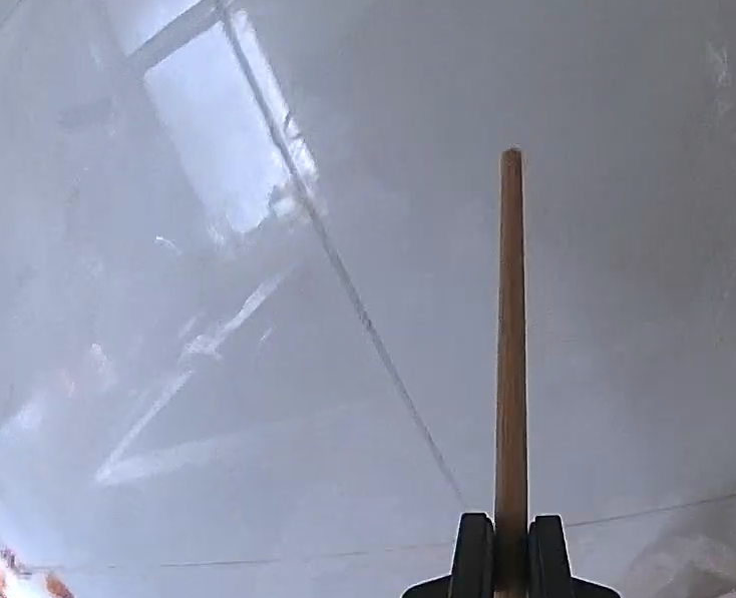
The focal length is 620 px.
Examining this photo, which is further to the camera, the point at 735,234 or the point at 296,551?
the point at 296,551

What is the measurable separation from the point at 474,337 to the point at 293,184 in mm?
85

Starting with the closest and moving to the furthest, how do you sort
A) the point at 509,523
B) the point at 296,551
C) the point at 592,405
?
the point at 509,523
the point at 592,405
the point at 296,551

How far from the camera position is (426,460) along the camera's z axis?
9.97 inches

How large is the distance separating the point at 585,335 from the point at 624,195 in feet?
0.170

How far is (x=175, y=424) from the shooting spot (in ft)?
0.993

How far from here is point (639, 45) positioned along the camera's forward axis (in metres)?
0.158

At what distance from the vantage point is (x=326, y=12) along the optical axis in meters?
0.188

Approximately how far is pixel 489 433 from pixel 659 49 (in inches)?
6.09

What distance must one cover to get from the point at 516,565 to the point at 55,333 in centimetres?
28.9

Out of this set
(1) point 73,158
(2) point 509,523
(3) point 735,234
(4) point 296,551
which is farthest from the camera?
(4) point 296,551

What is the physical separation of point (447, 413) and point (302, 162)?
0.361 ft

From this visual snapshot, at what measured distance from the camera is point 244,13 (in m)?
0.198

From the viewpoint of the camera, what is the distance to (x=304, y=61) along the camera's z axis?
198 millimetres

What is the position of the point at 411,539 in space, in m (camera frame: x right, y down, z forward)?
(0.018, 0.114, 0.279)

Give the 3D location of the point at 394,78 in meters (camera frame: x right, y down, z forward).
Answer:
(0.006, -0.070, 0.190)

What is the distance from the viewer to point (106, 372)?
0.306 m

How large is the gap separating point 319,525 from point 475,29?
23.7 cm

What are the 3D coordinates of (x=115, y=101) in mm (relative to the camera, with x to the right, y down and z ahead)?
(-106, -81, 232)

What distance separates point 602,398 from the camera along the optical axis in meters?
0.212

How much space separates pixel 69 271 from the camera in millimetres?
284

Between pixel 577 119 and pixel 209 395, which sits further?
pixel 209 395

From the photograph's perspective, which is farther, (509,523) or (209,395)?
(209,395)
